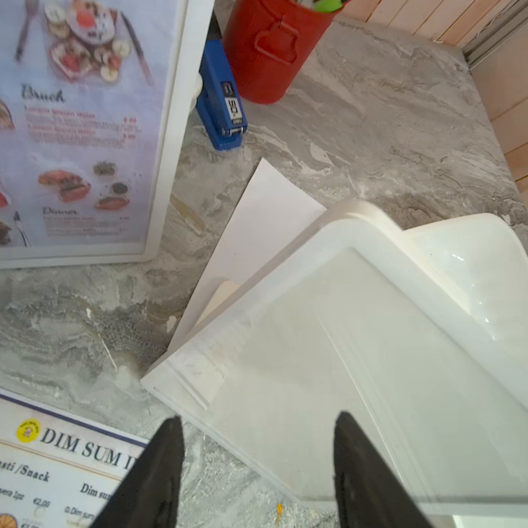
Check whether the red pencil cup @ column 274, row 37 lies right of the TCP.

yes

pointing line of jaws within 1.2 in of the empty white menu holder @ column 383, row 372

no

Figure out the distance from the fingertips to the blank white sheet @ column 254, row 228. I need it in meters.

0.239 m from the fingertips.

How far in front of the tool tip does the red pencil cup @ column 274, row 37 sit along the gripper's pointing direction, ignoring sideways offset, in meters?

Roughly 0.288 m.

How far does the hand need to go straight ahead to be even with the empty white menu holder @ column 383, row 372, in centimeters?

Still 3.5 cm.

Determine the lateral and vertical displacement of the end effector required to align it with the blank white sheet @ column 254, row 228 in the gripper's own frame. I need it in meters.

The gripper should go 0.003 m to the left and 0.051 m down.

